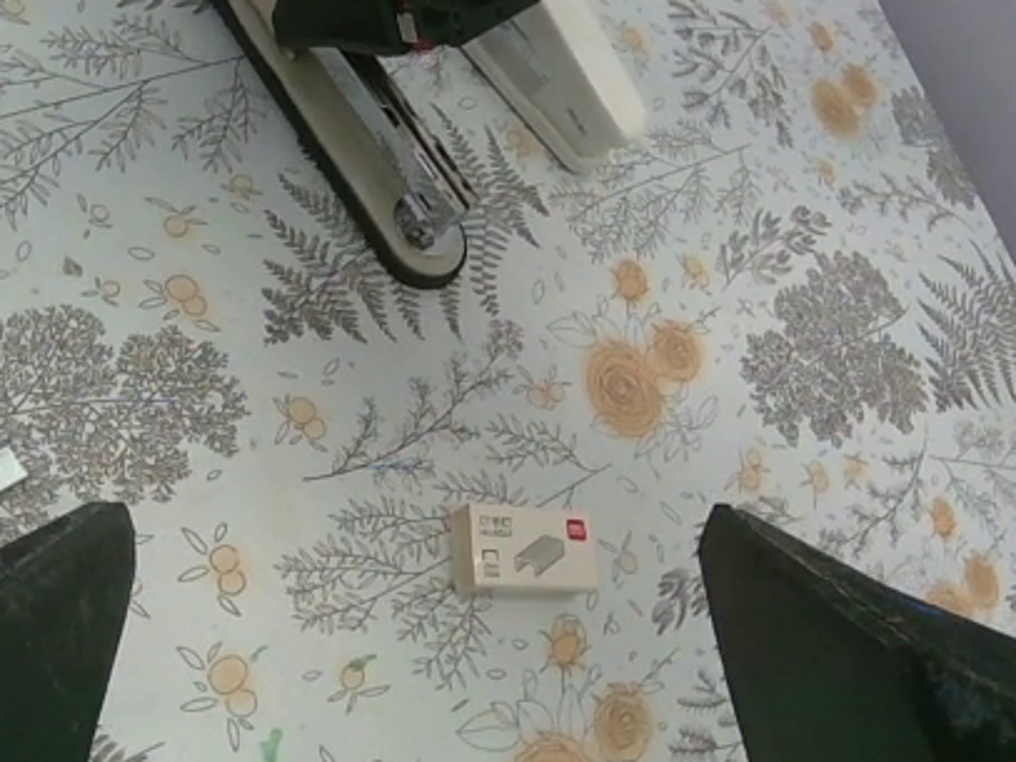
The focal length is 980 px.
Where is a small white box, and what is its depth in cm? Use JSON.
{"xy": [510, 548], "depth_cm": 35.6}
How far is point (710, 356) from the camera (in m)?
0.463
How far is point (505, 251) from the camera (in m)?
0.421
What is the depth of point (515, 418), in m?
0.395
